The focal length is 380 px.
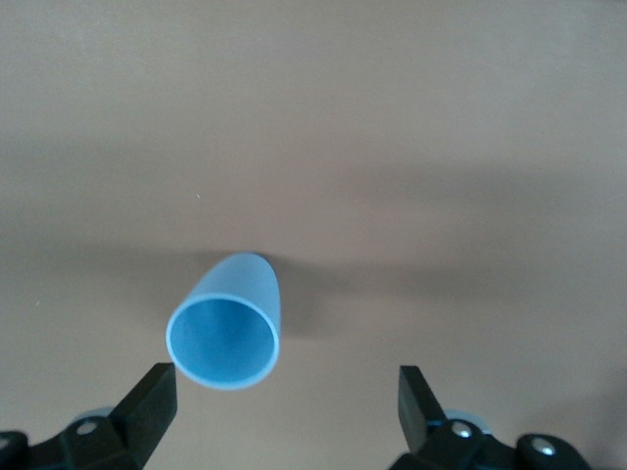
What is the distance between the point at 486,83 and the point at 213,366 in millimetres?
311

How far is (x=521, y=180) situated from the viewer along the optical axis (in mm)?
331

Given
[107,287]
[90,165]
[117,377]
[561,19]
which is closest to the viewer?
[561,19]

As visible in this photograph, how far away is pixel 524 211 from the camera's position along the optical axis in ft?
1.116

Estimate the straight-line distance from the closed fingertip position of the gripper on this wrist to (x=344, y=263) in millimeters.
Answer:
200

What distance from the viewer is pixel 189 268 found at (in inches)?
14.11

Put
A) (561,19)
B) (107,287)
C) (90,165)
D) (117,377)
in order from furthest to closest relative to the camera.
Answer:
(117,377), (107,287), (90,165), (561,19)

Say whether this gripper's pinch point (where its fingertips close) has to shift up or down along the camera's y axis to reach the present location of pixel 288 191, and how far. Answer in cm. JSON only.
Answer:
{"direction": "up", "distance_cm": 9.9}

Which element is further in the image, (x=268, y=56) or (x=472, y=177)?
(x=472, y=177)

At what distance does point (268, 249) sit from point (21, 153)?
22.6cm

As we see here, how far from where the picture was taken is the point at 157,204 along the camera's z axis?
0.336m

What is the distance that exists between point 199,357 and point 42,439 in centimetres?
30.1

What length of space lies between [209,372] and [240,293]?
0.234 ft

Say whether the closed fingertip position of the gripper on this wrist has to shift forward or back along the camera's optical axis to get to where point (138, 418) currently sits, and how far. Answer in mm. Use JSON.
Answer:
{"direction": "back", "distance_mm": 46}

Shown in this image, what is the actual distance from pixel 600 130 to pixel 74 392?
0.572 metres

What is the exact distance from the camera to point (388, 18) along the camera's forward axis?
0.288 meters

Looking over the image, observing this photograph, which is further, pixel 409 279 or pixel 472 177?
pixel 409 279

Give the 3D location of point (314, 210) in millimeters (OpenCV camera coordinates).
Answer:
(-1, -24, 339)

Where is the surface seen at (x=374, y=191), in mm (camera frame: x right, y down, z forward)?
(52, -40, 333)

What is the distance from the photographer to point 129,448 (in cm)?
11.3

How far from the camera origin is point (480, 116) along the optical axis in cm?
31.2

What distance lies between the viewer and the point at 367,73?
301mm

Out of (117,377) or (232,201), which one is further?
(117,377)

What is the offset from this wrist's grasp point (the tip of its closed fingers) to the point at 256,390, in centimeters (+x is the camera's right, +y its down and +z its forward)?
(-5.4, 10.6, 24.4)

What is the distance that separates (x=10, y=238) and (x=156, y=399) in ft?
1.044

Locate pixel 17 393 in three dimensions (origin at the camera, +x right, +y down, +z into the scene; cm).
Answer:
(-32.4, 17.0, 40.8)

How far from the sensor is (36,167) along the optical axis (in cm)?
32.5
